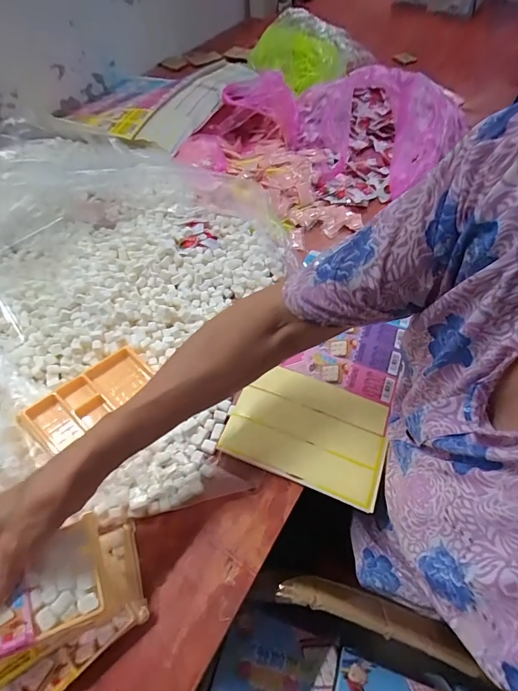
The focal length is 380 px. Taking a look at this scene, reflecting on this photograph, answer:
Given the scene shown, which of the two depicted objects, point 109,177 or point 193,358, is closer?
point 193,358

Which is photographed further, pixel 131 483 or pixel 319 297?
pixel 131 483

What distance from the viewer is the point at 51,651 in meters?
0.303

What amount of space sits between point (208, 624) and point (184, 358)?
237 millimetres

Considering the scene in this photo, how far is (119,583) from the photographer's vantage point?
34.1 centimetres

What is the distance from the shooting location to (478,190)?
224 mm

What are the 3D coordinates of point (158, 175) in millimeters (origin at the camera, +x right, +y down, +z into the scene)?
(-166, -282, 626)

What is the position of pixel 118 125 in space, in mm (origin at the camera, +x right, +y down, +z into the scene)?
(-278, -436, 752)

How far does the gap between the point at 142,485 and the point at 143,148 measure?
63.8 cm

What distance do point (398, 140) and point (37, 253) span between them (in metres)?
0.671

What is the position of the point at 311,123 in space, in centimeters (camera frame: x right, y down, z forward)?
(10.5, -44.5, 75.9)

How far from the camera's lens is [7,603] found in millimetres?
278

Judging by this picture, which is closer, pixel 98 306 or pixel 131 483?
pixel 131 483

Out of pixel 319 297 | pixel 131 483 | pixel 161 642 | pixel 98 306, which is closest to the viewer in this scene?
pixel 319 297

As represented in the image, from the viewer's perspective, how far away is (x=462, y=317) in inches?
10.60

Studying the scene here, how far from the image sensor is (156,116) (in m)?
0.745

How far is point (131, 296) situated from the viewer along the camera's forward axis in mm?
527

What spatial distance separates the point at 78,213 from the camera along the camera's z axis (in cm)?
66.7

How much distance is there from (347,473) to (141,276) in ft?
1.247

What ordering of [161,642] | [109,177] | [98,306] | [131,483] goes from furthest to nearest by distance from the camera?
[109,177]
[98,306]
[131,483]
[161,642]

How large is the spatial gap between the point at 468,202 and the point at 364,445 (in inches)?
10.84

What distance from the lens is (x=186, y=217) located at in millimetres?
636

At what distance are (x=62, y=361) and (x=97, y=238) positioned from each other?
258 mm
